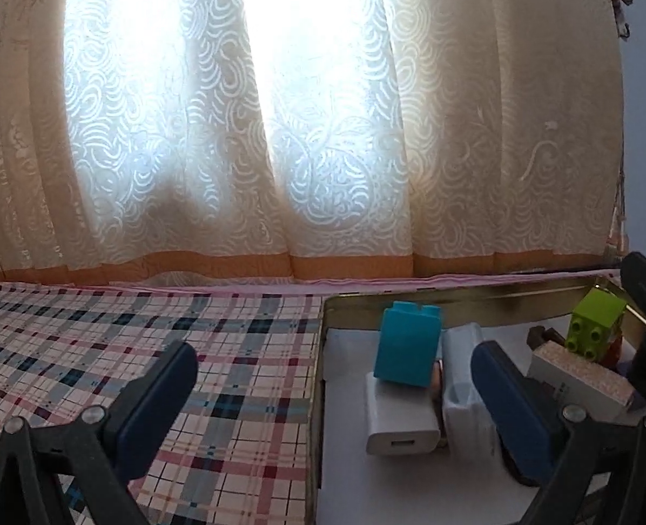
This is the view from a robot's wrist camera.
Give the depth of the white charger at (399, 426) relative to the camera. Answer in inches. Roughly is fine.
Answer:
About 6in
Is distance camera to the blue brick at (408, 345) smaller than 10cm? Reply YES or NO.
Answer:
NO
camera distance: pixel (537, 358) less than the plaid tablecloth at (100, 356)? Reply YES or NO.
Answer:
YES
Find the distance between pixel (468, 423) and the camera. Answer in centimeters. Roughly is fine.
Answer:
About 14cm
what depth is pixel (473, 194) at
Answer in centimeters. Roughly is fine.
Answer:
About 34cm
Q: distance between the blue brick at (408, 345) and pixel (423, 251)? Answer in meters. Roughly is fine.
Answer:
About 0.24m
